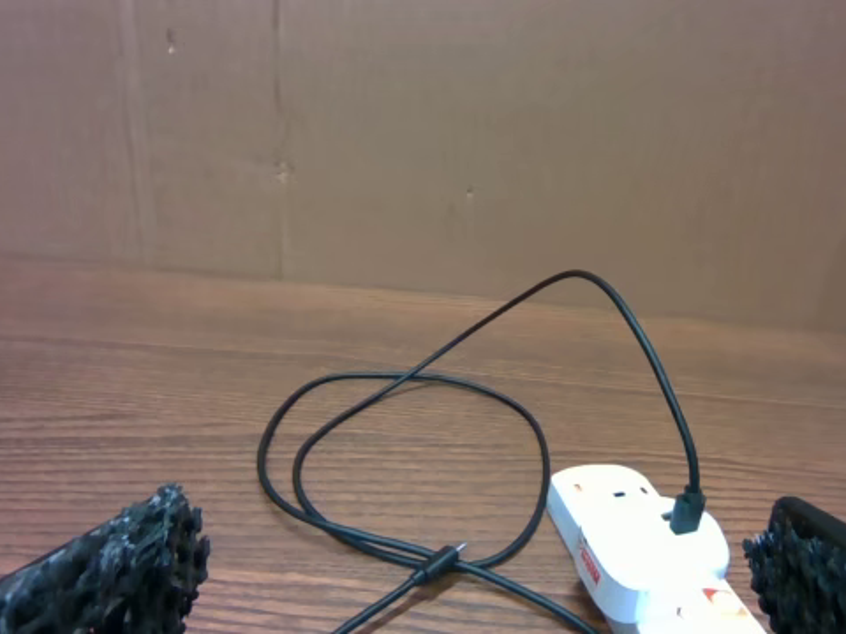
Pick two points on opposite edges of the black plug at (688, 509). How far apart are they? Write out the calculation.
True size ≈ 2.1 cm
Edge pixels: (682, 532), (694, 489)
Size in the image = √((694 - 682)² + (532 - 489)²) = 45 px
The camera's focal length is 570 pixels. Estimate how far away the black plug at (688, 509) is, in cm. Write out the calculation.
Distance from the camera = focal length × true size / size in the image = 570 × 2.1 / 45 = 26.6 cm
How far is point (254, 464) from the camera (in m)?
0.36
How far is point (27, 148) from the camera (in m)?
0.56
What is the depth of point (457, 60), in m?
0.54
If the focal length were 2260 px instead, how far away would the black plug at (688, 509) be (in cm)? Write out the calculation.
Distance from the camera = focal length × true size / size in the image = 2260 × 2.1 / 45 = 105.5 cm
